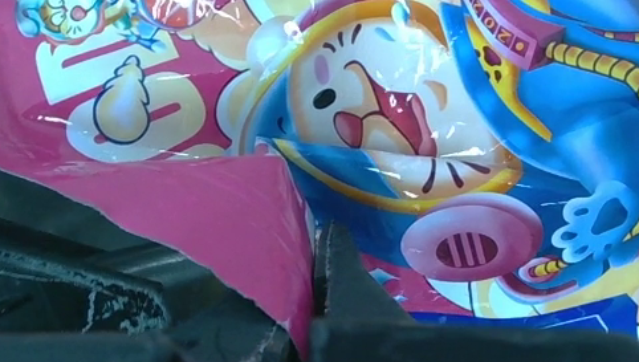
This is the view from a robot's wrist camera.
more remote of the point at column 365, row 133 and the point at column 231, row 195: point at column 365, row 133
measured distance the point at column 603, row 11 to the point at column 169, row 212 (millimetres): 135
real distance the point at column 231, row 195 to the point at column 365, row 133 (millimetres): 59
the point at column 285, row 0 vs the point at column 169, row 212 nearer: point at column 169, row 212
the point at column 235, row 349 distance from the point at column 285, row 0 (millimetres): 118
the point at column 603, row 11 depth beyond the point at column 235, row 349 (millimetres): 92
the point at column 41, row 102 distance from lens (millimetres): 154
